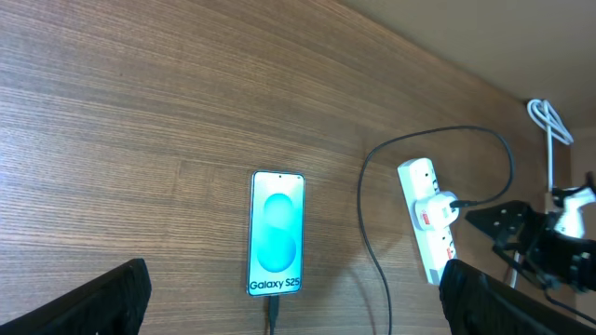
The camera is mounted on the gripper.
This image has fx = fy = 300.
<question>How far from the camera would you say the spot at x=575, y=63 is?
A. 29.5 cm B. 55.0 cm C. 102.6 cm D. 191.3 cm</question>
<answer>B. 55.0 cm</answer>
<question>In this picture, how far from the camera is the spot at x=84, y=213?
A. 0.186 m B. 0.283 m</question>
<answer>B. 0.283 m</answer>
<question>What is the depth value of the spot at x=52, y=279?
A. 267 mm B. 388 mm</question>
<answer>A. 267 mm</answer>
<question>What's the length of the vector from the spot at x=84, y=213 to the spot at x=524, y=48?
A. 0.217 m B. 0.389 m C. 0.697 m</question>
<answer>C. 0.697 m</answer>
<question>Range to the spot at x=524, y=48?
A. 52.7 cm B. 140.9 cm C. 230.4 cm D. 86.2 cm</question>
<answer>A. 52.7 cm</answer>
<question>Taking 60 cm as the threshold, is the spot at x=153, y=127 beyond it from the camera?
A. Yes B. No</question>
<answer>B. No</answer>
